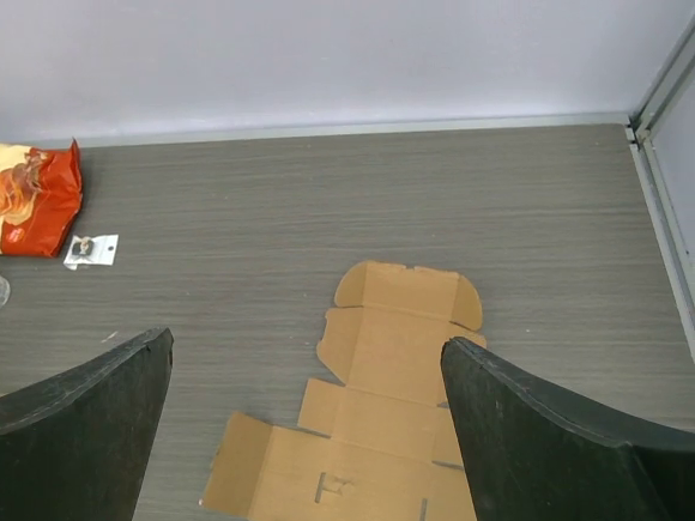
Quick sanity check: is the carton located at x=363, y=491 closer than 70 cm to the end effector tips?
Yep
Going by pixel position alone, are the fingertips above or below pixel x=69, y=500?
Above
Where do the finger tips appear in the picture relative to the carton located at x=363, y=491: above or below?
Above
